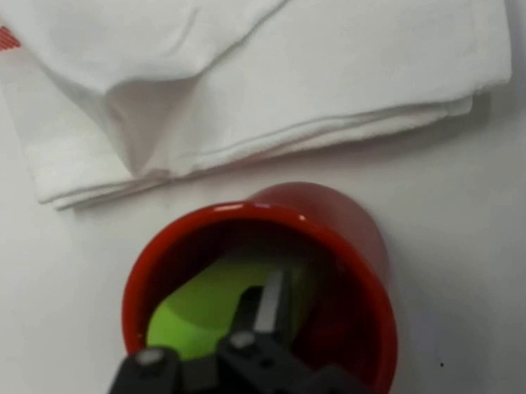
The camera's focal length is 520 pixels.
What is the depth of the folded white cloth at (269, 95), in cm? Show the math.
Physical size ~ 20.6 cm
Edges: (5, 95), (472, 95)
Size in pixels = 472 - 5 = 467 px
Depth = focal length * physical size / size in pixels = 520 * 20.6 / 467 = 22.9 cm
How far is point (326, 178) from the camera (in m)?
0.231
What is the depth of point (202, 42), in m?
0.214
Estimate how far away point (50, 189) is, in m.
0.237
